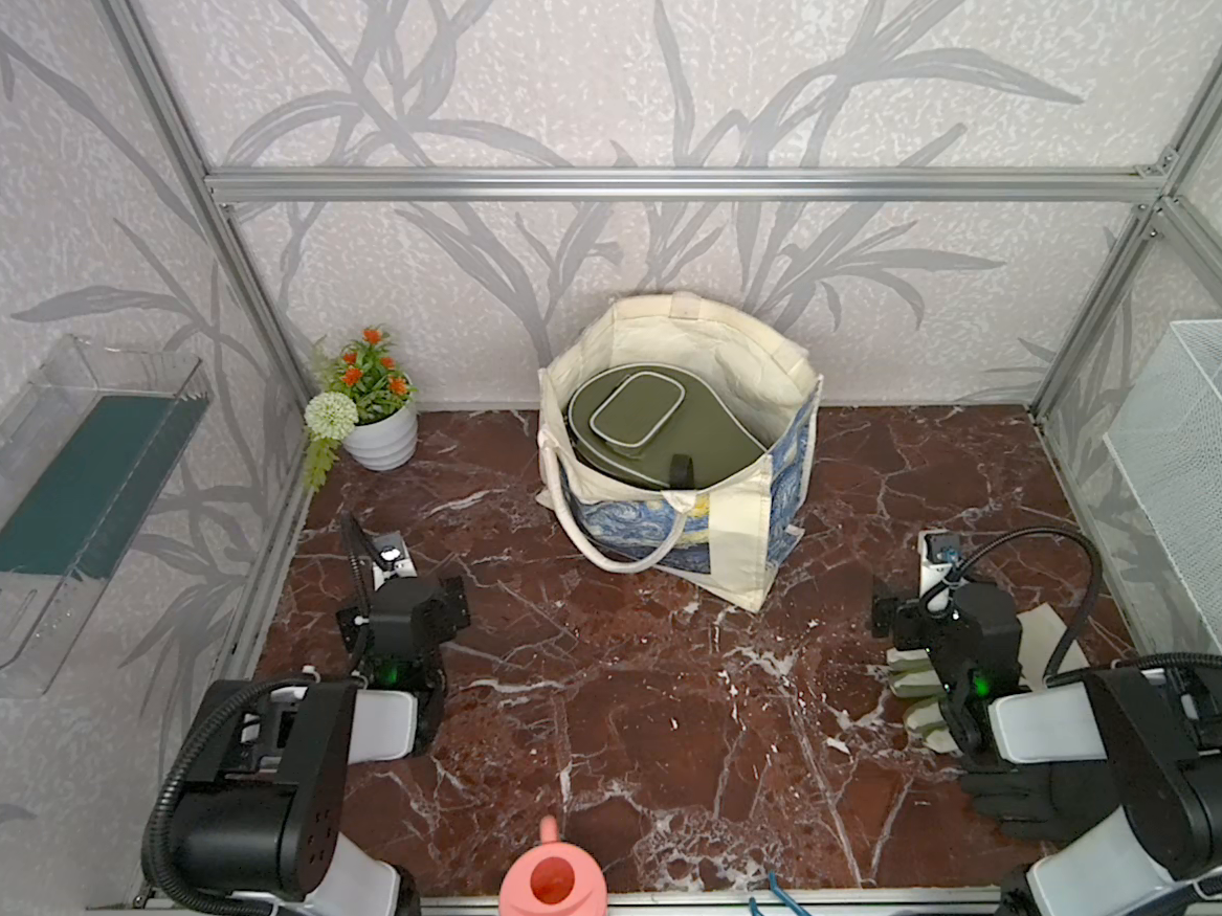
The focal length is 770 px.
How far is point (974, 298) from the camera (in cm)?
112.9
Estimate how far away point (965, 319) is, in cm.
115.9
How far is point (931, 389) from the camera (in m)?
1.269
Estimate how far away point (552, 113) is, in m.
0.916
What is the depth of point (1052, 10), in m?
0.837
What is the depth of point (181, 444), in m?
0.751
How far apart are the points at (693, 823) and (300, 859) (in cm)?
48.9
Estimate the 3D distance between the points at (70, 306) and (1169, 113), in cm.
123.6
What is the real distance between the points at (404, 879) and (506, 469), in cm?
60.0
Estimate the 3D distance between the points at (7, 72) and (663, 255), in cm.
71.0
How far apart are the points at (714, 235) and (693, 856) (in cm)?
76.8
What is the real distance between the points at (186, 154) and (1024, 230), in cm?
106.2
